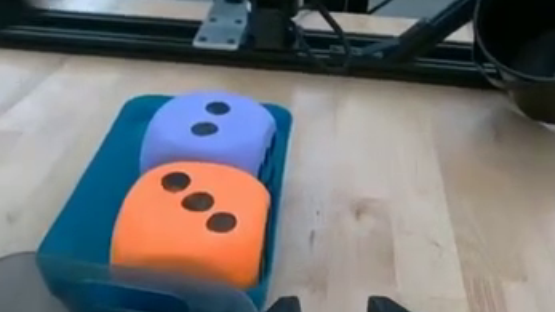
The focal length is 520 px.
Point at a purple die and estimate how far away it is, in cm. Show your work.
Location: (211, 127)
Edge pixels: (148, 131), (273, 134)
Span in the image = √((273 − 148)² + (134 − 131)²) = 125 px
True span ≈ 8.1 cm
Depth = focal length × true span / span in the image = 520 × 8.1 / 125 = 33.7 cm
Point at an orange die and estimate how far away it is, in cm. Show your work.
Location: (191, 223)
Edge pixels: (123, 206), (264, 232)
Span in the image = √((264 − 123)² + (232 − 206)²) = 143 px
True span ≈ 7.8 cm
Depth = focal length × true span / span in the image = 520 × 7.8 / 143 = 28.4 cm
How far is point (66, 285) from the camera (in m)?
0.26
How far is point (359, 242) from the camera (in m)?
0.38
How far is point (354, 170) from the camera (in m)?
0.45
